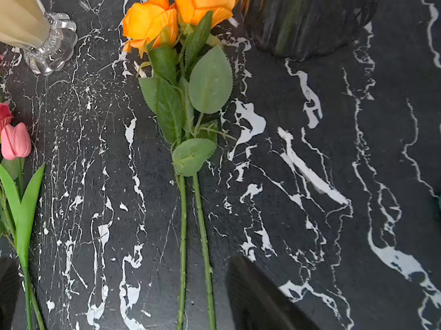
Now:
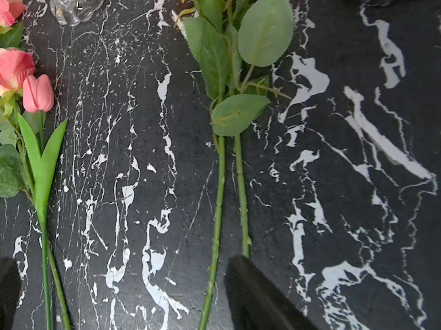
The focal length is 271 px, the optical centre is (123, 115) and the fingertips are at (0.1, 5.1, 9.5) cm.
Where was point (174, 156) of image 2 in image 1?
[142, 195]
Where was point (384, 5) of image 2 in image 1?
[301, 60]
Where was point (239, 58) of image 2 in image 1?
[191, 106]
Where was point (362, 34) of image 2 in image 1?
[287, 83]
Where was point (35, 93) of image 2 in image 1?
[13, 142]
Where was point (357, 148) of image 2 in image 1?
[291, 181]
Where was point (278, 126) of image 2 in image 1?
[228, 163]
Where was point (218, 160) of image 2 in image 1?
[180, 197]
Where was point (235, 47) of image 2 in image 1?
[187, 97]
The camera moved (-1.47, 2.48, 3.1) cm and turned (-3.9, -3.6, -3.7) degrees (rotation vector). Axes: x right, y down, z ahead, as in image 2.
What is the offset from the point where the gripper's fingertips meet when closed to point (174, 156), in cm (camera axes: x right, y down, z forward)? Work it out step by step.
In image 1: (142, 195)
Lens distortion: small, but non-square pixels can throw off triangulation
Estimated depth ≈ 26.5 cm
Right of the camera ≈ 5.0 cm
Down from the camera ≈ 3.7 cm
Offset = (right, down, depth) - fingertips = (5.0, 3.7, 26.5) - (0.1, 5.1, 9.5) = (4.9, -1.4, 17.0) cm
Between the fingers? no
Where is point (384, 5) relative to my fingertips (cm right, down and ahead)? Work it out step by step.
In image 1: (301, 60)
Lens distortion: small
Corrected for the turn = (301, 60) rotated by (3.9, 3.6, 3.7) degrees = (334, 50)
Parallax in x = 334 - 384 = -50 px
Pixels from centre = 334 - 123 = 211 px
Depth = (focal length × move right - pixels from centre × move ahead) / parallax = (271 × (-1.47) - 211 × 3.1) / (-50) = (-398.37 - 654.1) / (-50) = -1052.47 / (-50) = 21.0 cm
Right of the camera ≈ 20.4 cm
Down from the camera ≈ -8.0 cm
Offset = (right, down, depth) - fingertips = (20.4, -8.0, 21.0) - (0.1, 5.1, 9.5) = (20.3, -13.1, 11.5) cm
Between the fingers? no
